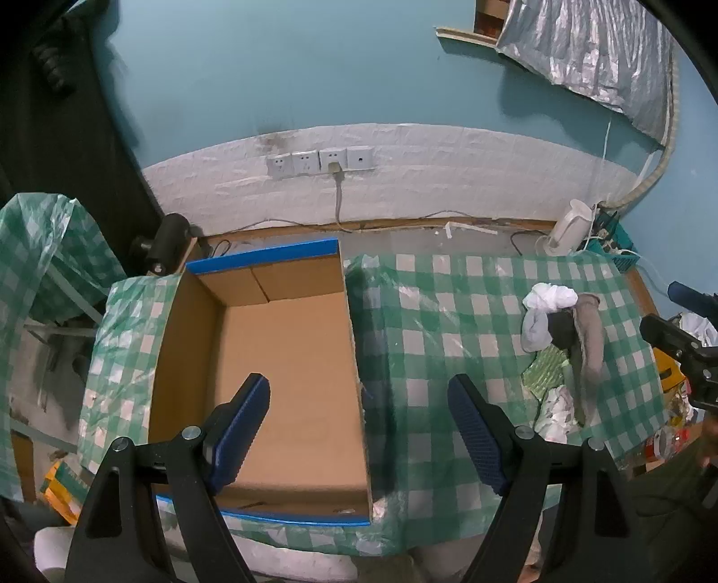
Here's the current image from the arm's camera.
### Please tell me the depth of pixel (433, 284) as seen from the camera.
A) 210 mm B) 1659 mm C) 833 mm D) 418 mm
D)

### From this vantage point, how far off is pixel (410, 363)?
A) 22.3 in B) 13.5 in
B)

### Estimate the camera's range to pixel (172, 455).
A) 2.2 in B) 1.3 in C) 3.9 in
A)

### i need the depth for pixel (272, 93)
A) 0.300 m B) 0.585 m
B)

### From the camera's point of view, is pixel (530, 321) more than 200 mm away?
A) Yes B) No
A)

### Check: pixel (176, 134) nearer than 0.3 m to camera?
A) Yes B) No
B)

